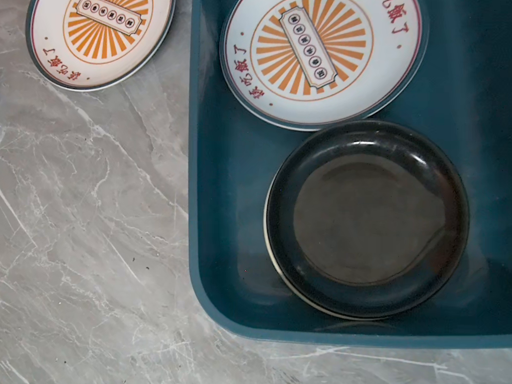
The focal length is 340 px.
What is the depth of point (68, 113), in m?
0.38
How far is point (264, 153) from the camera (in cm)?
32.0
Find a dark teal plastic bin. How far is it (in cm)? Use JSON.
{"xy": [485, 97], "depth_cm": 27.5}
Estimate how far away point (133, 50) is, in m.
0.36
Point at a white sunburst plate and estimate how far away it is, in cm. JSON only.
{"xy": [322, 38], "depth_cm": 30.8}
